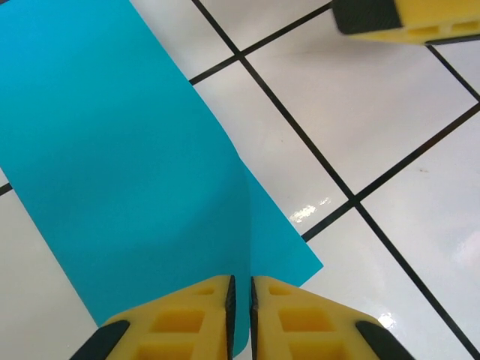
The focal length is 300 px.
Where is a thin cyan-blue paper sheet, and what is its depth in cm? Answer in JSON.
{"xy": [137, 190], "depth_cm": 14.2}
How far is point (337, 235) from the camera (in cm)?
14.3
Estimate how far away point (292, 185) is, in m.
0.148
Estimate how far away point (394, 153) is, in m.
0.156
